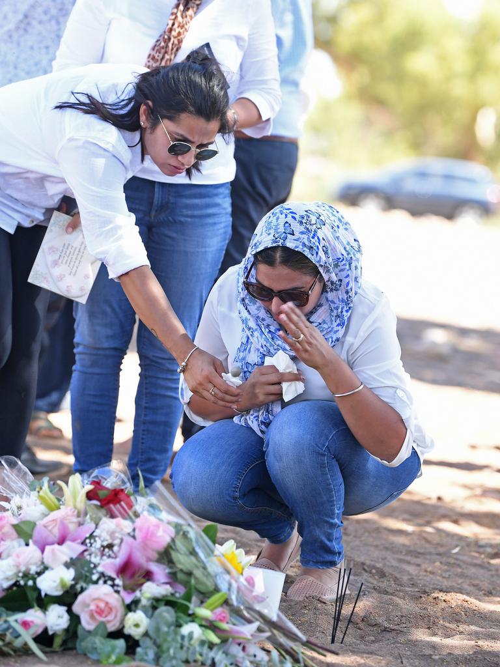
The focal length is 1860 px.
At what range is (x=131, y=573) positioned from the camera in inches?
165

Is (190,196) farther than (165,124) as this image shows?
Yes

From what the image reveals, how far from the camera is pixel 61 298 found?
859 cm

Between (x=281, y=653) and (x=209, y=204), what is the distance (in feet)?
8.38

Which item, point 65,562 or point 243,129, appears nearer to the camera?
point 65,562

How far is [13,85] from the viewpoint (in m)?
5.78

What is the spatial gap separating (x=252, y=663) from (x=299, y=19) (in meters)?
4.48

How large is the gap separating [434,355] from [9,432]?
9728mm

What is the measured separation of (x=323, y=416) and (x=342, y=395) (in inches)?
12.3

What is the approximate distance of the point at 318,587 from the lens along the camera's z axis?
18.3ft

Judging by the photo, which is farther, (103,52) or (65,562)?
(103,52)

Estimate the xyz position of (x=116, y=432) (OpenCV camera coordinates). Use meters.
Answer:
(-0.69, 0.51, 9.57)

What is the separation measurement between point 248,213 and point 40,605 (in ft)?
13.7

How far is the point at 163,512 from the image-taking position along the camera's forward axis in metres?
4.49

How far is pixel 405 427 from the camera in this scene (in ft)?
17.8

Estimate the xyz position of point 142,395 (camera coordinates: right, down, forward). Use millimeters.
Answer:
(-397, 228, 6887)

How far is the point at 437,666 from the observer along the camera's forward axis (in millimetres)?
4801

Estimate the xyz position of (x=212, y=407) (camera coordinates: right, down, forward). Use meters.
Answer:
(-0.12, 0.24, 6.07)

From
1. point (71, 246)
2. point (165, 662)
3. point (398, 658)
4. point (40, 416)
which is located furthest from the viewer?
point (40, 416)

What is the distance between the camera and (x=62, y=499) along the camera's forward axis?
477 cm

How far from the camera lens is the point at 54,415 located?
10273 mm

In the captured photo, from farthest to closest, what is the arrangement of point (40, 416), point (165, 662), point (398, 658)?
point (40, 416), point (398, 658), point (165, 662)

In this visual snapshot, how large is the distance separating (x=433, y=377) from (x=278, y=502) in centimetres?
825
